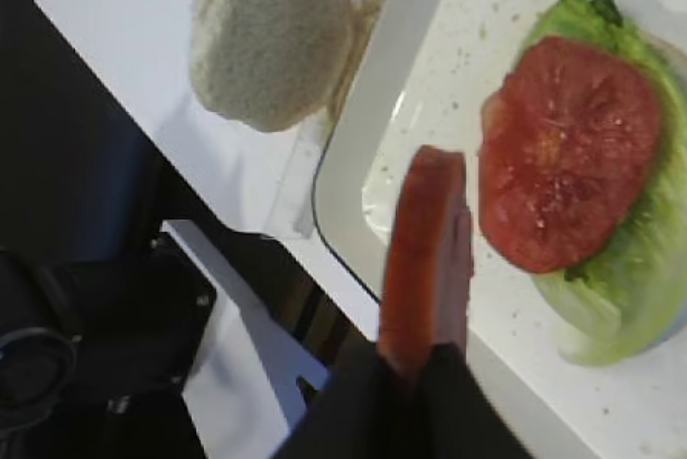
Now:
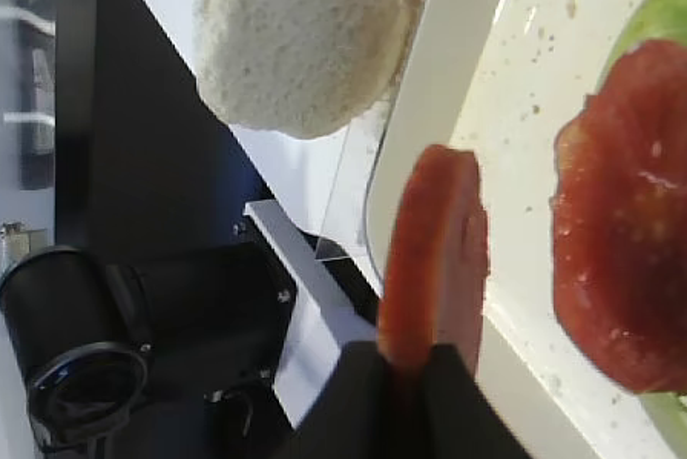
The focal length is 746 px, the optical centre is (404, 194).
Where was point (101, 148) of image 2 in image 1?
out of view
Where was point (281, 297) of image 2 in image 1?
[200, 300]
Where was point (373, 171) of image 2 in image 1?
[323, 157]
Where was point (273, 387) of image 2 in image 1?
[183, 394]
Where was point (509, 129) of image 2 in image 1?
[434, 122]
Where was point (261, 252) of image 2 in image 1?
[180, 264]
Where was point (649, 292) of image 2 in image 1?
[546, 200]
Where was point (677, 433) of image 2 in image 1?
[563, 302]
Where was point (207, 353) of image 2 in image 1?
[129, 352]
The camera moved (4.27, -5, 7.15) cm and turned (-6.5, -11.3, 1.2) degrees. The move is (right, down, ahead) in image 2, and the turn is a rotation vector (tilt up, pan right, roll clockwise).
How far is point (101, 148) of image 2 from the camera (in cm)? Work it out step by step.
Same point in image 1: out of view, so can't triangulate
Depth by eye: about 82.8 cm
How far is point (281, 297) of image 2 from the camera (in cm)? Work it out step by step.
Same point in image 1: (200, 300)
Lens distortion: small
With the camera's turn undone = (200, 300) rotated by (6.5, 11.3, -1.2) degrees = (355, 215)
Shift in y = 215 - 297 = -82 px
Pixels from centre = 215 - 194 = 21 px
Depth = (focal length * move down - pixels from centre * move ahead) / shift = (746 * (-5) - 21 * 7.15) / (-82) = (-3730 - 150.15) / (-82) = -3880.15 / (-82) = 47.3 cm
